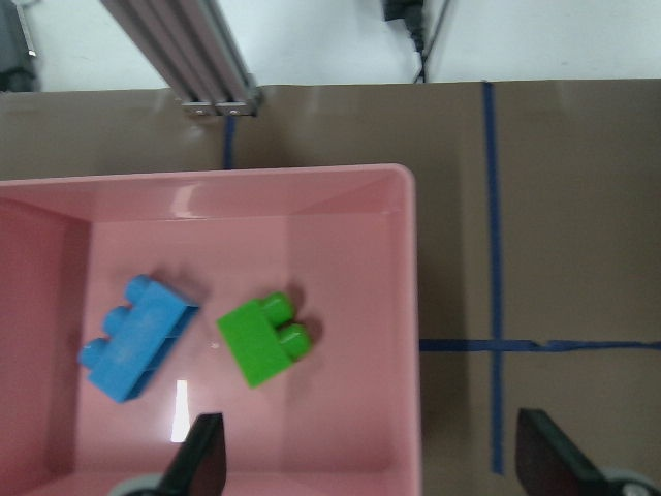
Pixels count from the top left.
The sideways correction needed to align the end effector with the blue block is 16.5 centimetres left.
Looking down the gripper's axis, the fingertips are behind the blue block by 22.9 centimetres.
